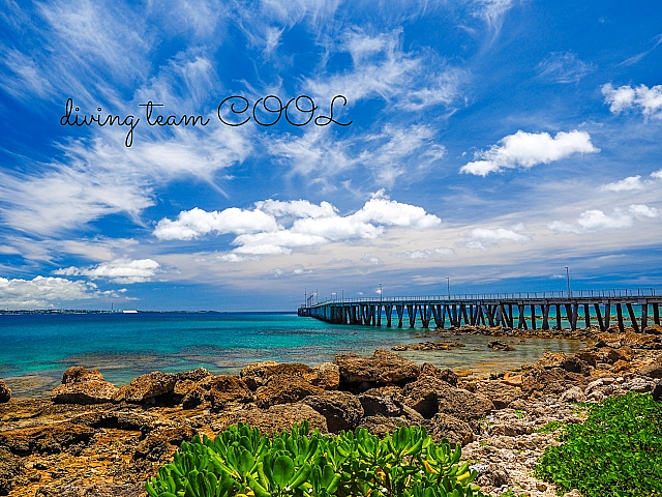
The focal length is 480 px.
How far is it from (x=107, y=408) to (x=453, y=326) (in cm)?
4945

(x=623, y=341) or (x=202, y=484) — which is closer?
(x=202, y=484)

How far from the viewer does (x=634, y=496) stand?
4.61 meters

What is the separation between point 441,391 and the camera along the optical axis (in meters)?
9.03

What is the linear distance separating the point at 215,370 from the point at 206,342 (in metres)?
24.3

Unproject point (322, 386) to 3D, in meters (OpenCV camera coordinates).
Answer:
(-0.22, 3.39, 11.70)

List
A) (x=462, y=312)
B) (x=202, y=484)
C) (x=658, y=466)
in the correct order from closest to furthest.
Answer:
(x=202, y=484) < (x=658, y=466) < (x=462, y=312)

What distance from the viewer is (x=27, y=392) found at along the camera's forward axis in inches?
659

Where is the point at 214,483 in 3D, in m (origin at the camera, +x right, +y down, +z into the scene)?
(-0.52, 1.04, 2.11)

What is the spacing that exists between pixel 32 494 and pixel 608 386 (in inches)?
418

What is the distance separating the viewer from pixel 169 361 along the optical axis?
28078 millimetres

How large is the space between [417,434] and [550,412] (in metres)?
7.26

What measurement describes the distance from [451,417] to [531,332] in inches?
1591

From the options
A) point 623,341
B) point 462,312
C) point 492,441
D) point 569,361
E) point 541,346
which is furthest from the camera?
point 462,312

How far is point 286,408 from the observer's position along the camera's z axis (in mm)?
7219

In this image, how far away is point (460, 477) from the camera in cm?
258

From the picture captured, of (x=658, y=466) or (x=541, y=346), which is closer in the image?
(x=658, y=466)

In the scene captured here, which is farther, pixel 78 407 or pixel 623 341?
pixel 623 341

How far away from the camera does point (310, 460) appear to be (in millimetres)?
2430

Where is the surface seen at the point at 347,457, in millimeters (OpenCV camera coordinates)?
(83, 1073, 2449)

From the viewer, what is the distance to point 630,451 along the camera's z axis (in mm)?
5656

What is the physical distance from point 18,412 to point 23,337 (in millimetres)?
58478

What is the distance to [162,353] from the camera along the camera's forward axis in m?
34.3
